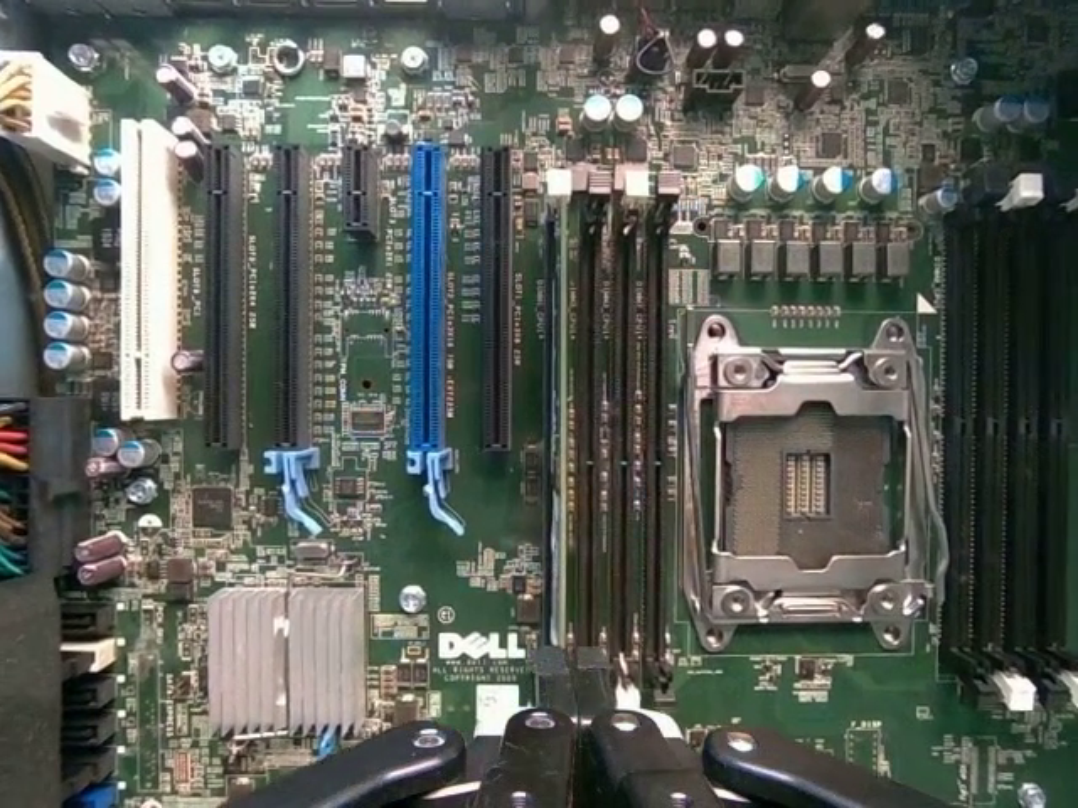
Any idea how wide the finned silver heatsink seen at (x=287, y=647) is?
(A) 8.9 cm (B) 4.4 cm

B

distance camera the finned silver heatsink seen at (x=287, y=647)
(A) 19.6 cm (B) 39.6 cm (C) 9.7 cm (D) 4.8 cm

A

